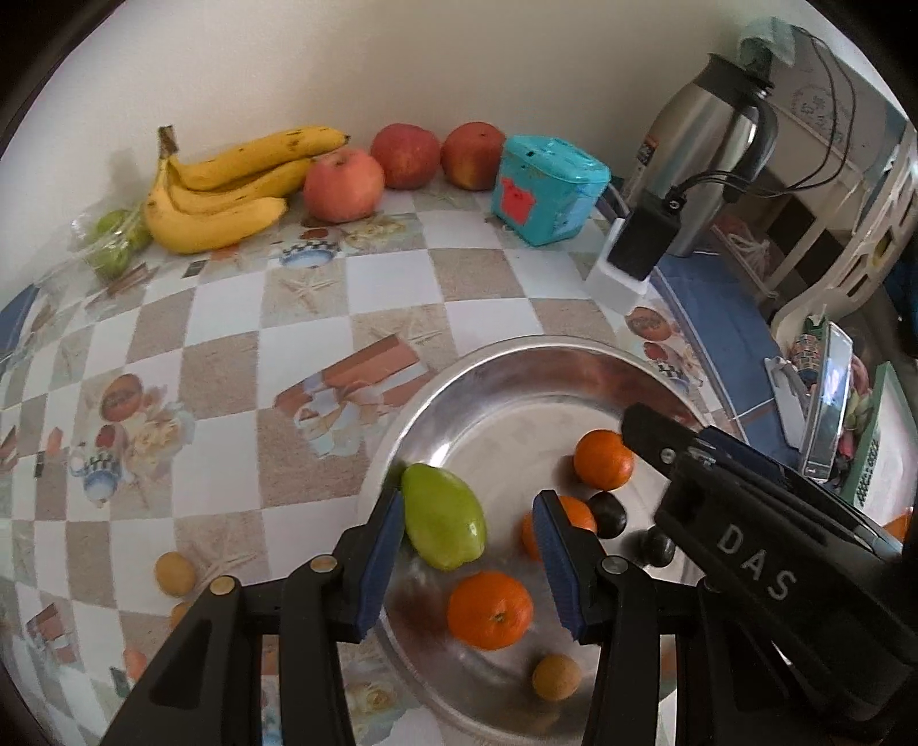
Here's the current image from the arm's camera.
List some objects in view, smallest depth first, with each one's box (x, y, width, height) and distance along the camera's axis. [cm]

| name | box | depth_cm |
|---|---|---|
| brown longan | [531, 654, 51, 48] | 13.2 |
| green fruit | [401, 464, 86, 107] | 14.8 |
| black olive | [640, 524, 35, 44] | 17.1 |
| black olive | [588, 492, 40, 47] | 17.3 |
| round metal tray | [358, 336, 343, 408] | 21.0 |
| black power adapter | [607, 190, 75, 91] | 21.1 |
| yellow banana | [172, 126, 177, 65] | 23.1 |
| red apple | [304, 147, 80, 76] | 23.4 |
| turquoise plastic box | [492, 135, 119, 111] | 24.0 |
| yellow banana | [169, 158, 144, 56] | 24.9 |
| white power strip | [585, 217, 64, 99] | 26.2 |
| red apple | [370, 123, 70, 66] | 27.1 |
| red apple | [441, 122, 65, 69] | 28.6 |

